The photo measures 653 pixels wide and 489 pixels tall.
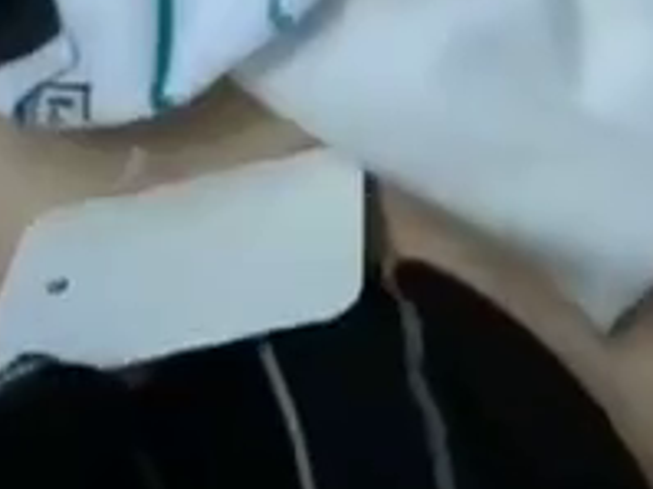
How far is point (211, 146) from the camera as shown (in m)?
0.170

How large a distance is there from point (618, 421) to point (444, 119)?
0.045 m

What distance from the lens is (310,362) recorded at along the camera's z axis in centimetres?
13.9

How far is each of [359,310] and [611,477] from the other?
0.039m

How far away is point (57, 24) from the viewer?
174mm

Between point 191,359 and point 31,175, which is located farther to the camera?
point 31,175

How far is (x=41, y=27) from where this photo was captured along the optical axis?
175 mm

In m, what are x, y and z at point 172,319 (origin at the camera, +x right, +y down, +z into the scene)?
(-0.019, 0.010, 0.149)

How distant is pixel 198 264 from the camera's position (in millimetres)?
153

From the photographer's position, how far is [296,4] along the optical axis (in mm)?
152

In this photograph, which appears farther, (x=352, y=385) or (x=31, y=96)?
(x=31, y=96)

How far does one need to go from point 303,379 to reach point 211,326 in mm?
15

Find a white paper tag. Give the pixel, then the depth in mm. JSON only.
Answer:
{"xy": [185, 264], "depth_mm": 154}

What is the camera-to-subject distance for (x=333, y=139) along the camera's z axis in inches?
6.02

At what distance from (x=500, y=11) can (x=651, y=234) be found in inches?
1.39

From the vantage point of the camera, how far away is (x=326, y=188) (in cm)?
15.1

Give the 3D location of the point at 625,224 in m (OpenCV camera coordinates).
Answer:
(0.036, -0.003, 0.127)
